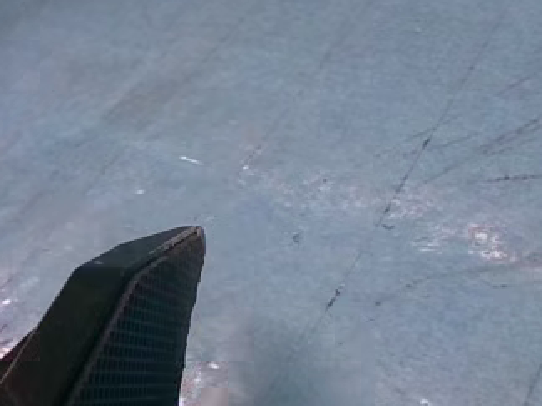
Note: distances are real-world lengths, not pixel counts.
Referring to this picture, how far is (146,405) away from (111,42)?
146 mm

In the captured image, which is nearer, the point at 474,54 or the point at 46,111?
the point at 474,54

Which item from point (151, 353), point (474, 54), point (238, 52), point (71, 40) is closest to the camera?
point (151, 353)

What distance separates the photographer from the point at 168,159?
0.162 metres

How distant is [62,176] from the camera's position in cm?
17.2

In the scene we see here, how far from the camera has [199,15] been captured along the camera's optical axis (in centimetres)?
19.7

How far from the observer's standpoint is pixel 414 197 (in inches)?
5.10

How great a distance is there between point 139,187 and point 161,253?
0.072 metres

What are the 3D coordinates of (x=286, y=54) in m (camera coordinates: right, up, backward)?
(0.004, 0.039, -0.172)

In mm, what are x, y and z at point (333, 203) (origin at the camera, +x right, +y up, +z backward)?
(13, 0, -136)

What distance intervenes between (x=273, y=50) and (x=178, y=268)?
0.312 ft

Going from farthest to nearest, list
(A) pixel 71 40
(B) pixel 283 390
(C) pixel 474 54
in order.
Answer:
1. (A) pixel 71 40
2. (C) pixel 474 54
3. (B) pixel 283 390

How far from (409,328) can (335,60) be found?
76 mm

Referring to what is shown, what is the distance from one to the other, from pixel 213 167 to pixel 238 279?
0.032m

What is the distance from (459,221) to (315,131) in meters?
0.043

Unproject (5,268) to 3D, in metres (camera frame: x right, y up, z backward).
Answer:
(-0.059, -0.014, -0.157)

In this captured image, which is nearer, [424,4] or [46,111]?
[424,4]

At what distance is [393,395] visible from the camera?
0.107 meters

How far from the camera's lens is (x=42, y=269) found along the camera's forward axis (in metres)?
0.153

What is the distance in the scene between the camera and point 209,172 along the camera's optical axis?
15.5cm

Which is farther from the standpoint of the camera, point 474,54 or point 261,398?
point 474,54

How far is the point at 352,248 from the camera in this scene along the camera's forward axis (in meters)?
0.128

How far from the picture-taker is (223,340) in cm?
12.7
